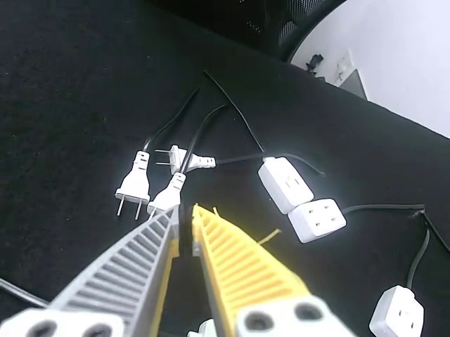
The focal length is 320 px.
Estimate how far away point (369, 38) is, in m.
0.945
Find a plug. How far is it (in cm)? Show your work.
Pixel: (314, 219)
Opposite edges: (309, 202), (325, 235)
Size in pixels = sqrt((325 - 309)**2 + (235 - 202)**2) = 37 px
Physical size ~ 2.9 cm
Distance from the camera = focal length * physical size / size in pixels = 320 * 2.9 / 37 = 25.1 cm
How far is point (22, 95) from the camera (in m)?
0.254
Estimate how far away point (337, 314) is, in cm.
24.5
